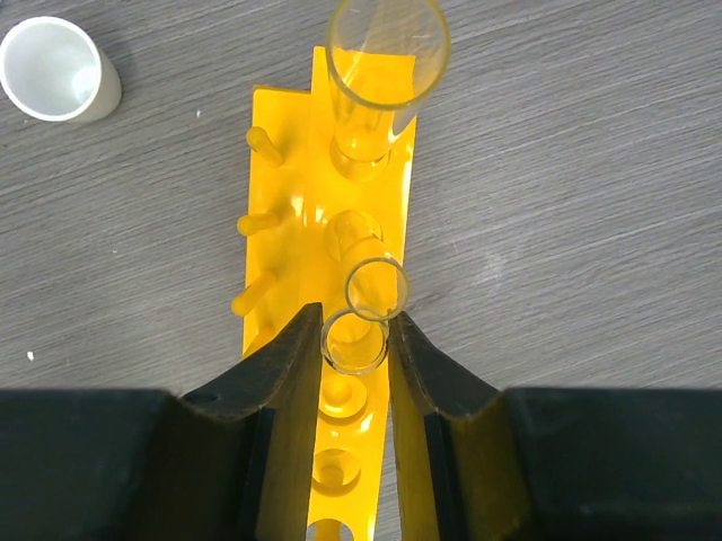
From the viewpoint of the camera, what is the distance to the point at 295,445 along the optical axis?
8.9 centimetres

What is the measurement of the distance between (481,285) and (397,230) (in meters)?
0.112

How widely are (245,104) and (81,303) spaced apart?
0.148 meters

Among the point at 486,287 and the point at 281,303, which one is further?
the point at 486,287

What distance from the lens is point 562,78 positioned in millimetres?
243

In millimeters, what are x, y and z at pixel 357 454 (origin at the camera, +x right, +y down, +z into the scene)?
(-2, 73, 173)

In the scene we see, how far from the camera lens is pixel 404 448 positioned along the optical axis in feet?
0.297

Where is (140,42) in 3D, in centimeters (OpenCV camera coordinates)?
(-11.8, -12.1, 23.3)

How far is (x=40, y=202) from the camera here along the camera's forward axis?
0.799 ft

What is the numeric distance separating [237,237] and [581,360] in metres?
0.220

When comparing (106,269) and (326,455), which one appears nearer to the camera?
(326,455)

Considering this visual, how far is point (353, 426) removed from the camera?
17.0 centimetres

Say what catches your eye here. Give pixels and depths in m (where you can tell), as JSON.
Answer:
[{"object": "yellow tube rack", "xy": [281, 214], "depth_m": 0.218}, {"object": "wider tube", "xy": [387, 52]}, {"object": "clear glass tube", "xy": [339, 358]}]

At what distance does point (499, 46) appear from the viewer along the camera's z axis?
24.0 centimetres

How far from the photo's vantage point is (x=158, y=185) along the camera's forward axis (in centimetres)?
24.4

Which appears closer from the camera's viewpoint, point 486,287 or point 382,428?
point 382,428

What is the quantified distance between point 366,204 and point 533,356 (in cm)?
16.6

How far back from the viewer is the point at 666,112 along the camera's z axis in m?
0.248
